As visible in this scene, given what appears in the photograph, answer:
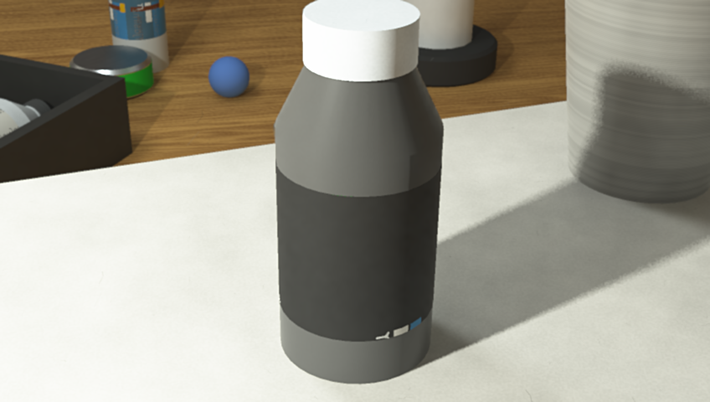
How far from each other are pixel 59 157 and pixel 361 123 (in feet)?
2.050

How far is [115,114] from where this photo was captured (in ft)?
2.895

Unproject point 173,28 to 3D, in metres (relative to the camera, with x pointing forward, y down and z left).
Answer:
(1.234, -0.215, 0.227)

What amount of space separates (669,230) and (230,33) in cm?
92.9

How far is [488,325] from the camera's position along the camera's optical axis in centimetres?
30.8

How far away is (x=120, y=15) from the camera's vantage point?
1.066 meters

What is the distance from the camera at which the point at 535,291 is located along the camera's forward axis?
0.325 m

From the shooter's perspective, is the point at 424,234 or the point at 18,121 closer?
the point at 424,234

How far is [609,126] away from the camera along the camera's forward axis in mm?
369

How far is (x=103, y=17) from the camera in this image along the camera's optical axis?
50.03 inches

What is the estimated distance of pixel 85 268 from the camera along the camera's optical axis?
13.13 inches

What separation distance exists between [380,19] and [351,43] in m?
0.012

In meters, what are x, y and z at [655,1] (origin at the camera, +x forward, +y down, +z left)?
(0.334, -0.068, -0.102)

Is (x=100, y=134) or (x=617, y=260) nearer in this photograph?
(x=617, y=260)

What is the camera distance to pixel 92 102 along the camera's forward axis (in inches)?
33.39

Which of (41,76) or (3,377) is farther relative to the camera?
(41,76)

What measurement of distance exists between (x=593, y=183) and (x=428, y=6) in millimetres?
702
